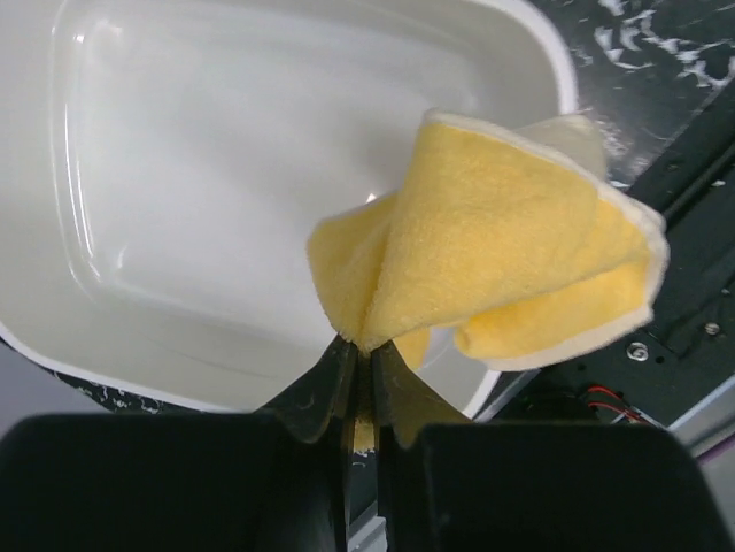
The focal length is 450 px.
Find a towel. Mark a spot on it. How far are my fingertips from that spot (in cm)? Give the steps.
Where the fingertips would meet: at (363, 338), depth ≈ 14.9 cm
Towel: at (507, 244), depth ≈ 13.7 cm
Ahead = object depth - fingertip depth = 13.7 - 14.9 = -1.2 cm
Right of the fingertips ≈ 4.4 cm
Down from the fingertips ≈ -3.0 cm
Straight-line distance = sqrt(ahead^2 + right^2 + down^2) = sqrt((-1.2)^2 + 4.4^2 + (-3.0)^2) = 5.5 cm
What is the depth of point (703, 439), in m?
0.366
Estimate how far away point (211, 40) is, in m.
0.304
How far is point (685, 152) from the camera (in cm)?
29.6
